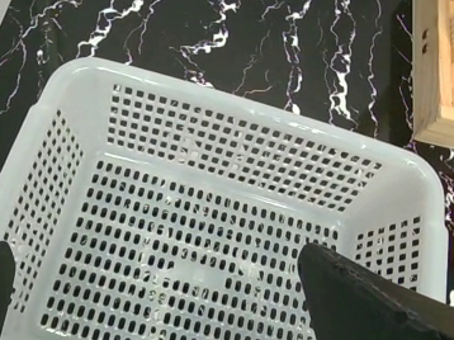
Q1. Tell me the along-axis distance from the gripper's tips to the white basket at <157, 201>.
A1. Still 234 millimeters.

